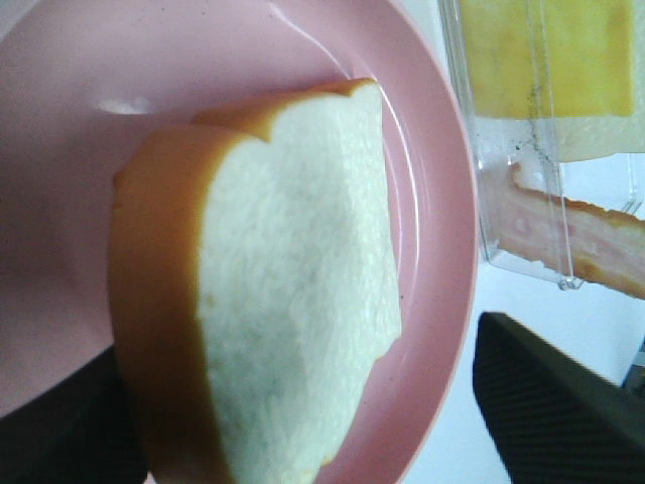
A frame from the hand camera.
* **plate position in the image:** (428, 202)
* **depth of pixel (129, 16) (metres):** 0.137
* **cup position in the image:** can't see any cup
